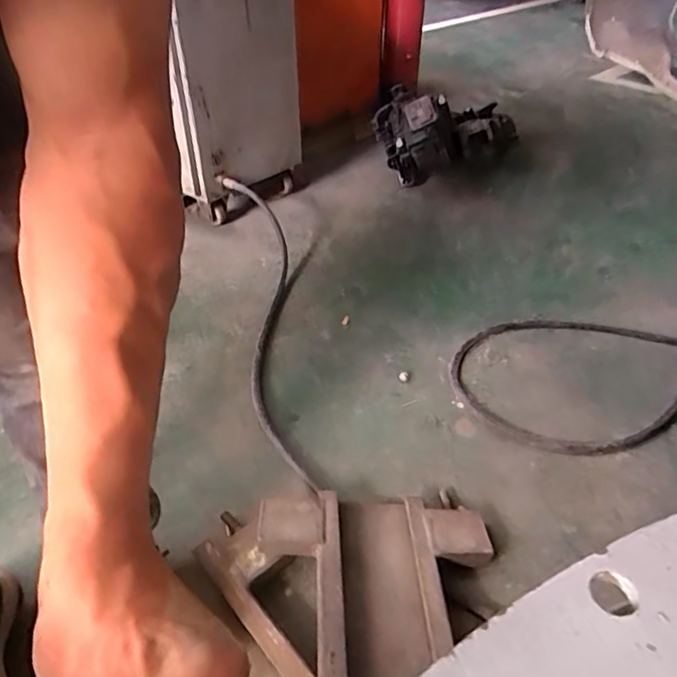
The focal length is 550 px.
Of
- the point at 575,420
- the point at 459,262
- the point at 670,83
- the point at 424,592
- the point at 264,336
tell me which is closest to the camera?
the point at 424,592

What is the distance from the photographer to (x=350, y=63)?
221.6 cm

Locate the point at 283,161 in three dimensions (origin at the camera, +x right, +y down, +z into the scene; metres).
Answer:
(-0.157, -0.505, 1.575)

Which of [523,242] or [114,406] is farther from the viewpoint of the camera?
[523,242]

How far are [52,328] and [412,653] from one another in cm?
61.6

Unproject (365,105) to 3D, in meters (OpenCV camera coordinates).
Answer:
(0.110, -0.961, 2.275)

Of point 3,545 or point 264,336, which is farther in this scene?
point 264,336

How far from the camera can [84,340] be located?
0.272 m

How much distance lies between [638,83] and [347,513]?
2308mm

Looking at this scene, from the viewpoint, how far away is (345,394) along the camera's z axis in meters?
1.105

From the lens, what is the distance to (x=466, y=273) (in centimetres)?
145.3

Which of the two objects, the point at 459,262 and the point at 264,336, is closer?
the point at 264,336

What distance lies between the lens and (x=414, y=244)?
1.529m

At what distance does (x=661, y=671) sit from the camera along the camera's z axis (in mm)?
245

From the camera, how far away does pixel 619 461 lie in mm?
992

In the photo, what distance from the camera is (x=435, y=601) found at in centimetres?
73.5

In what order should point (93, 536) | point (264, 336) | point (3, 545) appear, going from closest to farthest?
point (93, 536), point (3, 545), point (264, 336)

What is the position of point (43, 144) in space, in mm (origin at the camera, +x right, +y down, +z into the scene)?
(-161, -106, 301)

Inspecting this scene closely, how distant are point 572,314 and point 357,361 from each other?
55.3 cm

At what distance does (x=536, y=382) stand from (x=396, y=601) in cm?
56.1

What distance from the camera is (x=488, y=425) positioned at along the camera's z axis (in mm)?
1051

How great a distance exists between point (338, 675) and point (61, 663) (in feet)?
1.717

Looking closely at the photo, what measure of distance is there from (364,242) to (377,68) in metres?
1.053
